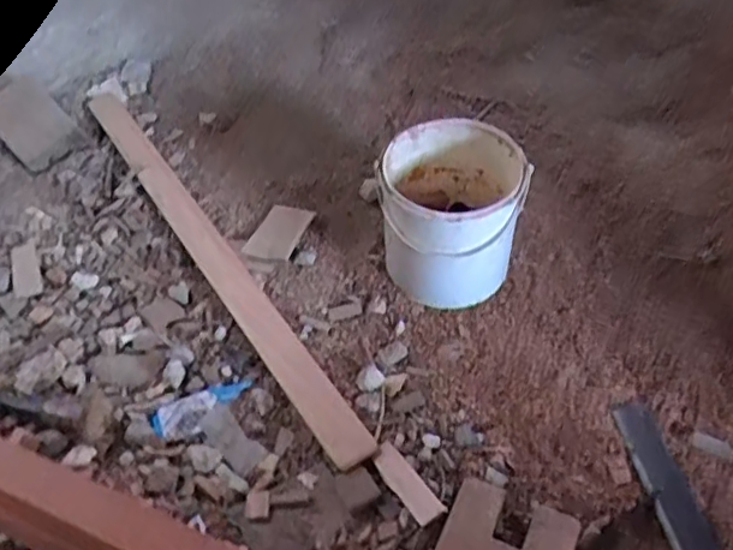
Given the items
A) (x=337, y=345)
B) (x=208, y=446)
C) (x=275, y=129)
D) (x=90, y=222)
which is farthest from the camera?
(x=275, y=129)

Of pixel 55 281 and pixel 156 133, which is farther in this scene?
pixel 156 133

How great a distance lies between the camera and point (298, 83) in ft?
4.206

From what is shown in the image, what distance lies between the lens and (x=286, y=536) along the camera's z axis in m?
0.754

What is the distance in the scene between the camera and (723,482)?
81.2 cm

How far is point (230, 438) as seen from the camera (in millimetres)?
850

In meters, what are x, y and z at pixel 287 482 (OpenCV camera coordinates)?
(-0.091, 0.240, 0.809)

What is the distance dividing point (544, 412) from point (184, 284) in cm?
53.4

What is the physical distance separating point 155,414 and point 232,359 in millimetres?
120

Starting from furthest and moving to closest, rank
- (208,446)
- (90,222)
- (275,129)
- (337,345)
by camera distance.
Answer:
(275,129) > (90,222) > (337,345) > (208,446)

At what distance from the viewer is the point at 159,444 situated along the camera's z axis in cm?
83.4

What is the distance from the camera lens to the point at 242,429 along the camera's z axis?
2.817ft

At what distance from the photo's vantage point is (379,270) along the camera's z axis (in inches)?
39.87

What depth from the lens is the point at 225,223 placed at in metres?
1.105

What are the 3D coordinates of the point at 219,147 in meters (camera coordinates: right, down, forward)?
(-0.260, -0.226, 1.234)

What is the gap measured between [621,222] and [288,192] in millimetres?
528

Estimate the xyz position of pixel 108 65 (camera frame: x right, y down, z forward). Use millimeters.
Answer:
(-517, -420, 1402)

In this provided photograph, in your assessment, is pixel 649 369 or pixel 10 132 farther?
pixel 10 132

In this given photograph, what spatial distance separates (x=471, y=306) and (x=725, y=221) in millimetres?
398

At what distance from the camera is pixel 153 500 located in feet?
2.568

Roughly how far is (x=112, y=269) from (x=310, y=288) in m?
0.304

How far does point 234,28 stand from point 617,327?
0.988 m

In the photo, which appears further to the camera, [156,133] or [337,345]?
[156,133]
